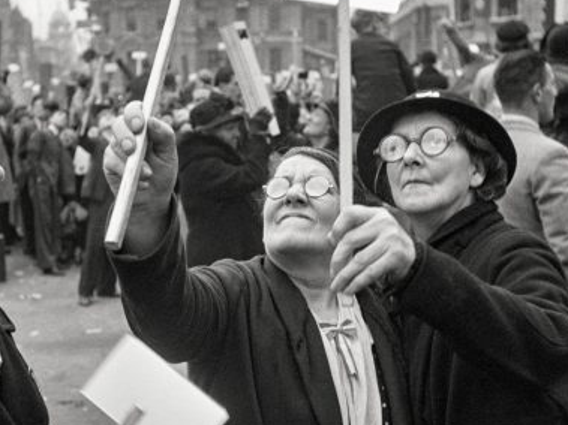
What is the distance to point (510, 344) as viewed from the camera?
7.66 ft

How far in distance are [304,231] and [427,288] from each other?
0.84 m

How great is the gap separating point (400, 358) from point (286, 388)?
1.10ft

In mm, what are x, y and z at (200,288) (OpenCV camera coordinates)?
(-206, 186, 2709)

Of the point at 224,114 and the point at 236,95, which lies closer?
the point at 224,114

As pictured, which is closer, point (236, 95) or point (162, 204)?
point (162, 204)

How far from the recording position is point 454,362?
8.47 ft

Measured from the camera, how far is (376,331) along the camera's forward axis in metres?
2.91

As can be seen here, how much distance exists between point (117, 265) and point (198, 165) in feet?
15.7

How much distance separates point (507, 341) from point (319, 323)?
2.28 ft

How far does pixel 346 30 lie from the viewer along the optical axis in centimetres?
195

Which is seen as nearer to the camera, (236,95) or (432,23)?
(236,95)

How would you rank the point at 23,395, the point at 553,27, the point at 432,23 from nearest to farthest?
the point at 23,395
the point at 553,27
the point at 432,23

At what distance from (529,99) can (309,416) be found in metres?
2.82

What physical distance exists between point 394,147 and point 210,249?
448 centimetres

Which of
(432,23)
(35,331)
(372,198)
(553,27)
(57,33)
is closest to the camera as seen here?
(372,198)

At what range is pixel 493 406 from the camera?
100 inches

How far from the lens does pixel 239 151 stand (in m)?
7.46

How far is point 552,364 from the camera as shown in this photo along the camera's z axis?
246 cm

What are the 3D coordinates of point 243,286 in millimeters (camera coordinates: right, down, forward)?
(-107, 196, 2920)

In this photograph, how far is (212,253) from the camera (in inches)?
285

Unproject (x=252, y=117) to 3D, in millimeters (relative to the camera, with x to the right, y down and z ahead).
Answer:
(-190, -572, 6670)

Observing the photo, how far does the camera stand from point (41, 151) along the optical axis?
1338 cm
